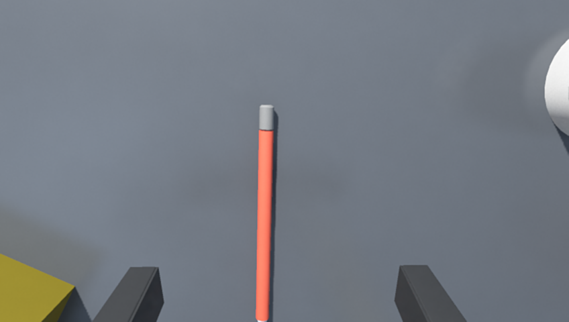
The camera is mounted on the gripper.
### Alignment to point (x=113, y=78), two components please: lateral and vertical. Give it in mm. Return JSON. Use signs: + is right and up.
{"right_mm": -82, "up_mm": 66}

### How far apart sideways are the gripper tips and the pen at (x=264, y=210), and in what direction? Give it in mm. Return JSON. Use signs: + is right.
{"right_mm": -8}

### Find: distance between gripper tips and point (x=407, y=106). Give it in mm. Return JSON.
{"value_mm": 114}

### How big is the sideways gap from the hand to point (x=105, y=295), and which way? Give it in mm. Return JSON. Positive means right.
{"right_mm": -98}

### 100 mm forward along the gripper axis — would that still leave it short of the pen at (x=264, y=210)? Return JSON.
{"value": false}

